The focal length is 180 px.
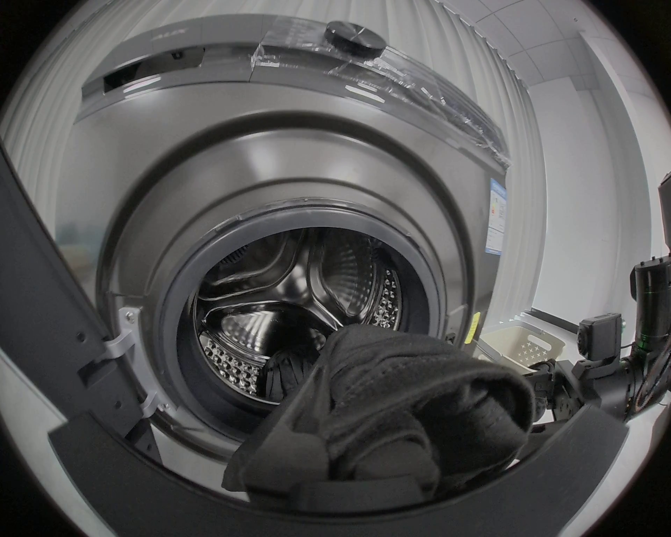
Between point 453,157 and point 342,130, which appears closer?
point 342,130

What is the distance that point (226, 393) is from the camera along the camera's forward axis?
7.86 inches

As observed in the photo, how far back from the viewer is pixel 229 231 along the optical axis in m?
0.119

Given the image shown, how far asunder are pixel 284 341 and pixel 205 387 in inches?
12.48

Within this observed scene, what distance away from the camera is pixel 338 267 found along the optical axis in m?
0.471

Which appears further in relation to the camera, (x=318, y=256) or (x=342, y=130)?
(x=318, y=256)

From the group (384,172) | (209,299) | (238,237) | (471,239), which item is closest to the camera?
(238,237)

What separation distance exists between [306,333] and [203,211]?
443 mm

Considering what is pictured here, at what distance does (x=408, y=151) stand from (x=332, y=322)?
0.440 metres

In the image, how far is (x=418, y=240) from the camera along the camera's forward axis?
0.586 feet

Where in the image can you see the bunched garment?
(406,413)

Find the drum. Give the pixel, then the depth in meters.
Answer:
(301, 301), 0.450 meters

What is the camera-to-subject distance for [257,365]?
436 millimetres

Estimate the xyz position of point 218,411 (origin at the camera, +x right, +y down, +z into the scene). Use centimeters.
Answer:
(-14.3, 17.6, 16.1)

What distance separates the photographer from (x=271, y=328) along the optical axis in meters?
0.462

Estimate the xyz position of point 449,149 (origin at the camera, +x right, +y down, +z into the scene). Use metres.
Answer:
(0.127, -0.132, 0.158)

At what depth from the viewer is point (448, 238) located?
0.191 meters

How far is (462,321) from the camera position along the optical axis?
233 mm

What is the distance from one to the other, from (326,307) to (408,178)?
38.3cm
